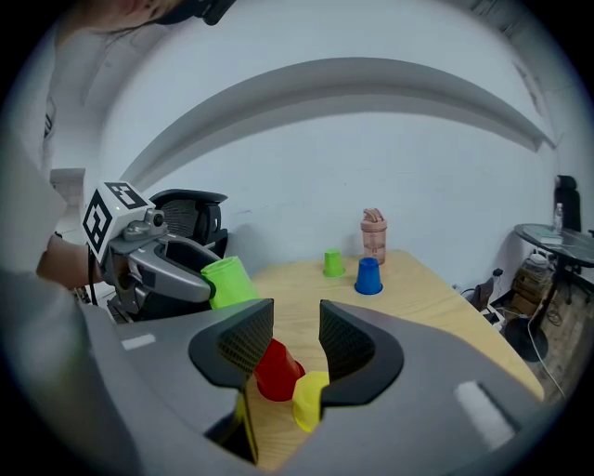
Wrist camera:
In this photo, of the spot at pixel (419, 191) and the spot at pixel (180, 244), the more distant one is the spot at pixel (419, 191).
In camera coordinates, the spot at pixel (394, 192) has a depth of 19.4 in.
The camera sees the spot at pixel (184, 223) at a depth of 13.3 in.
